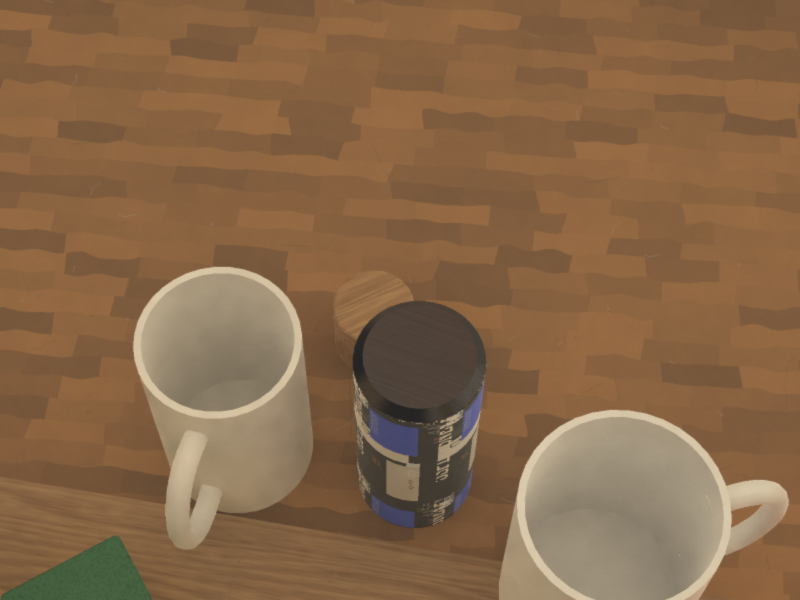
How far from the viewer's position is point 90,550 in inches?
27.19

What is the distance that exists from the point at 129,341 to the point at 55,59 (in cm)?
17.5

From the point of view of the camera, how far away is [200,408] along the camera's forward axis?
2.492 ft

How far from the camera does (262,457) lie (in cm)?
68.8

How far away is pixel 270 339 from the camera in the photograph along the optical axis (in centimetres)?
71.5

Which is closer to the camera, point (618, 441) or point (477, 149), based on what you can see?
point (618, 441)

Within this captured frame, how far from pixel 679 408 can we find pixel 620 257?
3.36 inches

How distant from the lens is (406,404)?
24.41 inches

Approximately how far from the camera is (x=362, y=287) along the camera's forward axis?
752 mm

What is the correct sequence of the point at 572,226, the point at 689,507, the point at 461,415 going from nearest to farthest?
the point at 461,415, the point at 689,507, the point at 572,226

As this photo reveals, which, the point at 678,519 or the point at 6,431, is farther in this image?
the point at 6,431

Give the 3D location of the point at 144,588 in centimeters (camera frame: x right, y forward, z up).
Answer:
(-10.9, 68.3, -12.3)

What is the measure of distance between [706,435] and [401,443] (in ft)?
0.61

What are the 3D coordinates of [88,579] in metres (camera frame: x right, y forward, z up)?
(-0.133, 0.685, -0.120)

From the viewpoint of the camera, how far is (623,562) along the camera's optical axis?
0.72 meters

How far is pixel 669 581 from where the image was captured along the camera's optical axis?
2.362ft

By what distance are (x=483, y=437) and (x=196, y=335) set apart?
14.7cm
